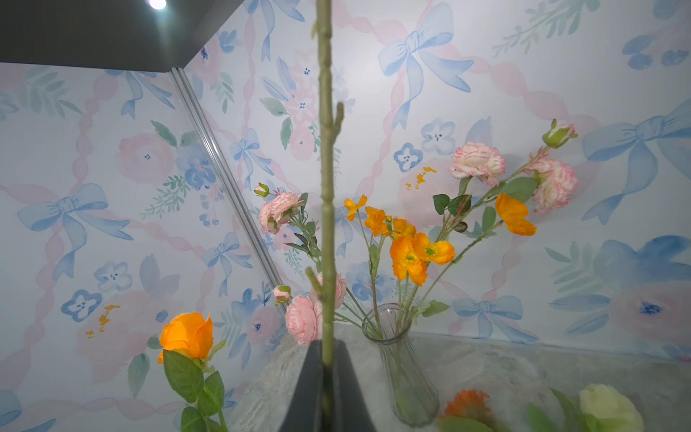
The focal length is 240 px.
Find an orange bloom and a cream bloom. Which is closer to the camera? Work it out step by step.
Orange bloom: at (512, 210), depth ~ 32.9 cm
Cream bloom: at (603, 402), depth ~ 38.6 cm
Comparison: 32.9 < 38.6
Answer: orange bloom
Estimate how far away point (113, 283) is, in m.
0.59
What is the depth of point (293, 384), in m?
0.71
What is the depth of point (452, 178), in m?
0.53
